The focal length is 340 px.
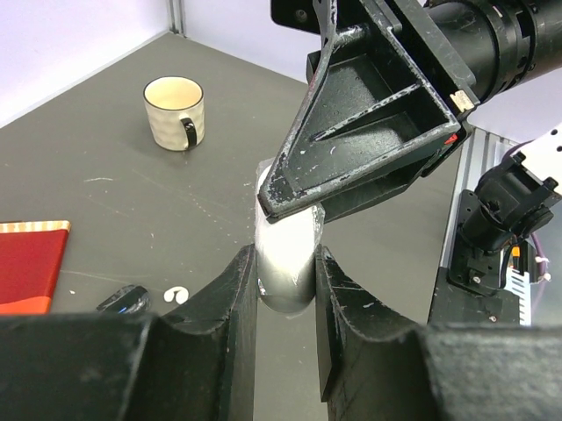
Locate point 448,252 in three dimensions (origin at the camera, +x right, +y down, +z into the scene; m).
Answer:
(0.245, 0.062, 0.513)

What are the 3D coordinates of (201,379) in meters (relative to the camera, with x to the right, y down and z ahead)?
(-0.014, 0.027, 0.055)

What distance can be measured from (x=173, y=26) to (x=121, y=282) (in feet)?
2.314

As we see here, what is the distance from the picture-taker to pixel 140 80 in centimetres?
67.9

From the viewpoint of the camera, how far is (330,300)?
0.297ft

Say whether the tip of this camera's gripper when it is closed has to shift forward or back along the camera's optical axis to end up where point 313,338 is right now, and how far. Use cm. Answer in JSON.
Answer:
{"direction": "forward", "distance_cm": 25.7}

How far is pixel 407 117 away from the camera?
0.480 feet

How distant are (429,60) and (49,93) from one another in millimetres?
702

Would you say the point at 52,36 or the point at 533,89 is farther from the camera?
the point at 533,89

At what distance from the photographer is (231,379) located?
0.073m

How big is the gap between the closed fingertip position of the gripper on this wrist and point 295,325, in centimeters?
29.0

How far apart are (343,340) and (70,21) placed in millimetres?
768

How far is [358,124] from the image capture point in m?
0.143

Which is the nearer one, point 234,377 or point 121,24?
point 234,377

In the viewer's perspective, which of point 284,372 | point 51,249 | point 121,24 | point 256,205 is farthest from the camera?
point 121,24

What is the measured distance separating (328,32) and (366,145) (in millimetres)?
52

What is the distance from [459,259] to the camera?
494mm

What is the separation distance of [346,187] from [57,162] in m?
0.536

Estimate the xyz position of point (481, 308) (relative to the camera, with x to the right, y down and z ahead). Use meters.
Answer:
(0.263, 0.131, 0.456)

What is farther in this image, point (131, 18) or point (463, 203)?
point (131, 18)

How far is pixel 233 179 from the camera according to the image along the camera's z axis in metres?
0.546

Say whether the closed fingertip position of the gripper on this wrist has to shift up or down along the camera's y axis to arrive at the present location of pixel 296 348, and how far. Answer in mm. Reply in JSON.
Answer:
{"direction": "down", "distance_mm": 140}

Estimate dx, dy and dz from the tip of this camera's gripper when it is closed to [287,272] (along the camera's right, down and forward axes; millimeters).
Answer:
(0, 4, -18)

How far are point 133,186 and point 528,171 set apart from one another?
529mm

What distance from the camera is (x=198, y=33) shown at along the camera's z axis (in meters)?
0.857

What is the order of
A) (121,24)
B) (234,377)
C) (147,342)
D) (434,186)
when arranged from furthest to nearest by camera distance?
(121,24), (434,186), (234,377), (147,342)

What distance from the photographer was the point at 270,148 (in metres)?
0.603
